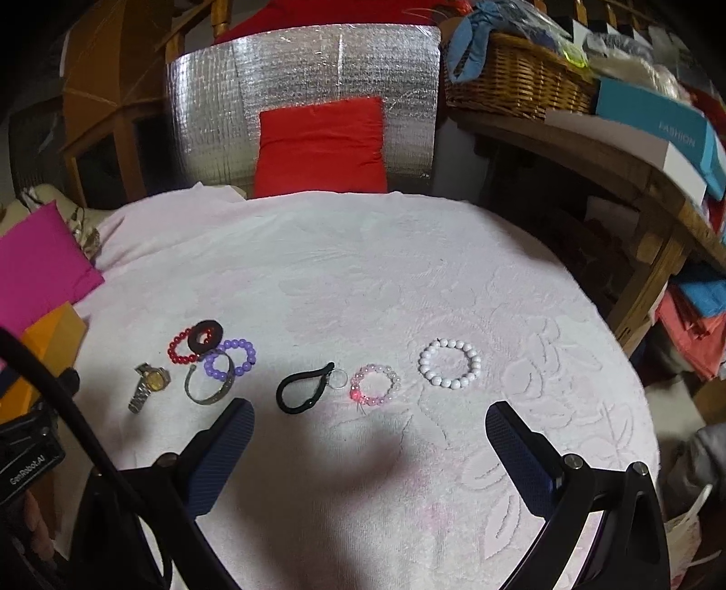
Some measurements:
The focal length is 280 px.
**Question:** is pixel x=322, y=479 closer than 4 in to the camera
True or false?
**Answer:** False

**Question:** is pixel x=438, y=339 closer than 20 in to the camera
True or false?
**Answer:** True

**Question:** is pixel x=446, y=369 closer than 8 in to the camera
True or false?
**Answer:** False

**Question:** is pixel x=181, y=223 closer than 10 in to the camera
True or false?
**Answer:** False

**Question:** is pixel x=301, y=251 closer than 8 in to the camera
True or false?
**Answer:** False

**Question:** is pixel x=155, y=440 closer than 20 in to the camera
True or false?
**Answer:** True

